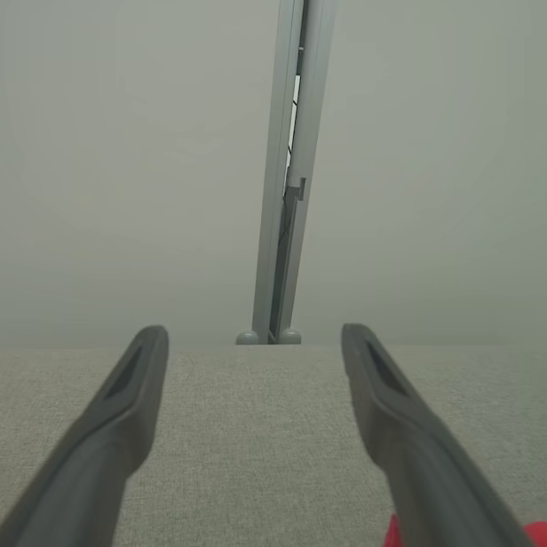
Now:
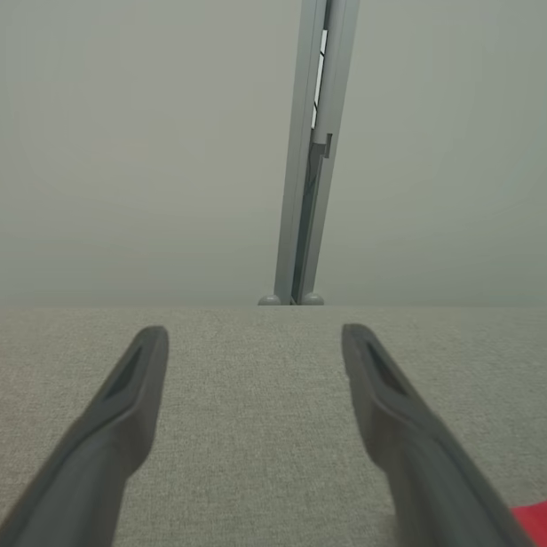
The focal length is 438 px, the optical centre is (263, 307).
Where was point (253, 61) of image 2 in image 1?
[229, 111]
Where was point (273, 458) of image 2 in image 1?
[236, 503]
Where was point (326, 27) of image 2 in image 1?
[299, 73]
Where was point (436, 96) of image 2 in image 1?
[403, 143]
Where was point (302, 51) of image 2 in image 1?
[275, 94]
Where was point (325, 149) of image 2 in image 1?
[299, 192]
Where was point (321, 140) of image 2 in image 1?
[295, 184]
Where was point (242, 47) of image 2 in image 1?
[219, 97]
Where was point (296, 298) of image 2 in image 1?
[274, 333]
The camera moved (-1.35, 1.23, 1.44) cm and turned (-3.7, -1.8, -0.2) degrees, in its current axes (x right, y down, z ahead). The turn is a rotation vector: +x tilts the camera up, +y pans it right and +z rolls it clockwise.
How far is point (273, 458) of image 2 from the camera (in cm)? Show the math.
In image 1: (236, 503)
Lens distortion: small
Without the rotation = (236, 503) rotated by (3.7, 1.8, 0.2) degrees = (250, 470)
Shift in x = 250 - 273 = -23 px
Pixels from centre = 250 - 263 = -13 px
Depth = (focal length · move right - pixels from centre · move ahead) / shift = (438 · (-1.35) - (-13) · 1.44) / (-23) = (-591.3 - (-18.72)) / (-23) = -572.58 / (-23) = 24.9 cm
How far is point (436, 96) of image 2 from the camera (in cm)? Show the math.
In image 1: (403, 143)
Lens distortion: small
Without the rotation = (403, 143) rotated by (3.7, 1.8, 0.2) degrees = (423, 108)
Shift in x = 423 - 436 = -13 px
Pixels from centre = 423 - 263 = 160 px
Depth = (focal length · move right - pixels from centre · move ahead) / shift = (438 · (-1.35) - 160 · 1.44) / (-13) = (-591.3 - 230.4) / (-13) = -821.7 / (-13) = 63.2 cm
